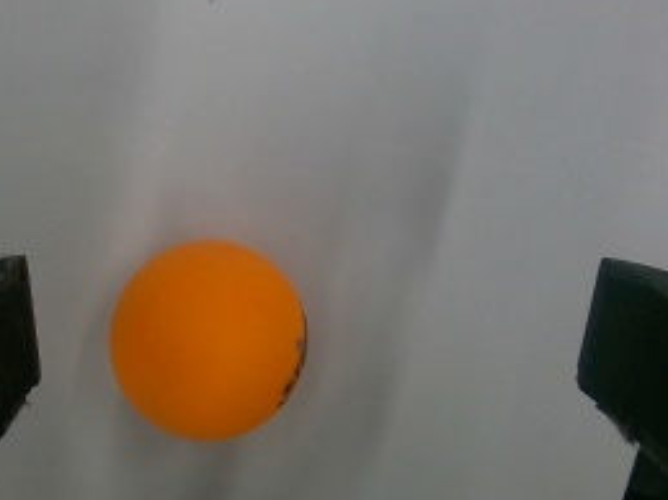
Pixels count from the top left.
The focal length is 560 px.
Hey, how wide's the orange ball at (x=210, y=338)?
About 4 centimeters
